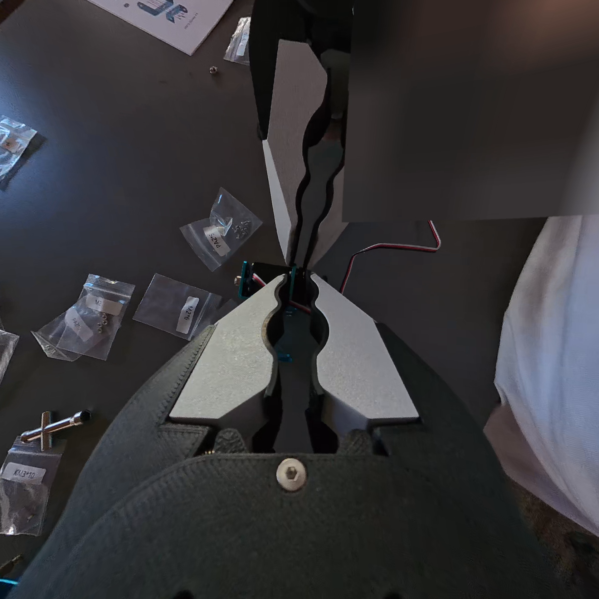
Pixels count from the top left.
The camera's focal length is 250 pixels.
**Question:** Is the table @ [129, 162] less than 15in from the camera?
**Answer:** yes

**Question:** The point at [368, 435] is how far from the camera in inches? Number only.
**Answer:** 2.4

**Question:** Judging from the image, how far is the table @ [129, 162] from the point at [58, 508] in inches? Number only.
**Answer:** 11.0

**Question:** How distant is the point at [462, 337] from the point at [582, 257] in inches? Number only.
**Answer:** 3.4

**Question:** depth from camera for the point at [58, 508]
Report lengths in inches. Number only.
**Answer:** 7.1

**Question:** Camera-to-point at [582, 257] range in inches? Number only.
**Answer:** 6.2

**Question:** How much distance separates the camera from the point at [379, 311] in inches? Number only.
**Answer:** 7.9

